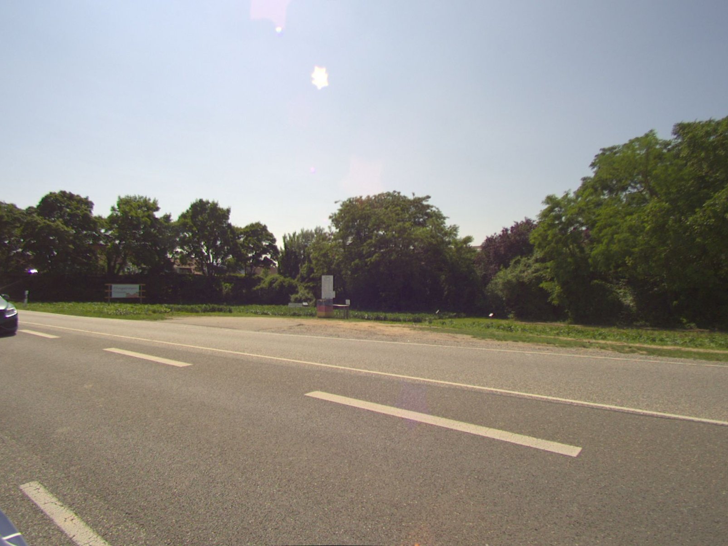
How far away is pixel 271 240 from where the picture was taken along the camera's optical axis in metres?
72.2

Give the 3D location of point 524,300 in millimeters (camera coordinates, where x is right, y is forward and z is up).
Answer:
(15416, 44964, -2600)

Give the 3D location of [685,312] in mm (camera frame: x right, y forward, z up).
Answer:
(25100, 37268, -3003)

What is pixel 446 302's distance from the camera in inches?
2056

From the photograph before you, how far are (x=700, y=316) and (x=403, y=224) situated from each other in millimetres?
29059

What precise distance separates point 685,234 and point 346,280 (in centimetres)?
3472

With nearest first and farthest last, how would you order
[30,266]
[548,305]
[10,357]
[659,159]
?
[10,357] < [659,159] < [548,305] < [30,266]

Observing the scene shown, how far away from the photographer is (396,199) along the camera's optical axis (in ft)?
194

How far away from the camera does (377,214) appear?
169 ft

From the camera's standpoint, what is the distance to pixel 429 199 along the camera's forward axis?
5526 cm

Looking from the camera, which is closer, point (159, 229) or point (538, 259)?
point (538, 259)

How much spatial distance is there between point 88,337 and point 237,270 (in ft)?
177

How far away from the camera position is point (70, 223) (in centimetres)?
4901

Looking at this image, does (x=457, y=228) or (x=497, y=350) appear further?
(x=457, y=228)

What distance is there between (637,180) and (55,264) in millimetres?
54815

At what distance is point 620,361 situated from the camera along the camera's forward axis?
30.3 feet

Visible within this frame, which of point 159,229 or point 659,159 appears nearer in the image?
point 659,159

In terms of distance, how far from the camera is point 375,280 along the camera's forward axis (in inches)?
2082

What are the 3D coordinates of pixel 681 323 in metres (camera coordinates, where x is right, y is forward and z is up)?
(24.59, 36.99, -3.79)

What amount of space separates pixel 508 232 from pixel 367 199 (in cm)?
1700

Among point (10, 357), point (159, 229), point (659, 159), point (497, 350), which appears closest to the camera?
point (10, 357)

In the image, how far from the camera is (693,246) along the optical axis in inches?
1225

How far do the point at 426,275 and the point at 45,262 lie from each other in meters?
40.5
